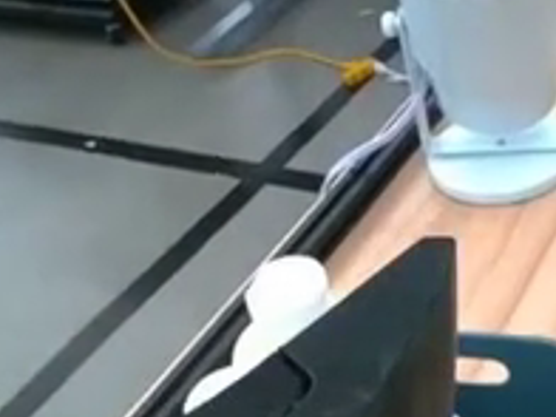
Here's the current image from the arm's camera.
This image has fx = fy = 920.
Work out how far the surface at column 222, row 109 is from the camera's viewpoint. about 101.4 in
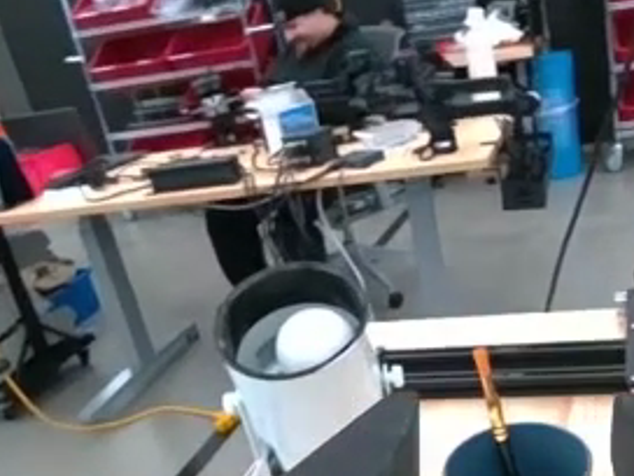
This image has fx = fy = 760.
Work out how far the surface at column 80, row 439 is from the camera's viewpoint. about 104.1 in
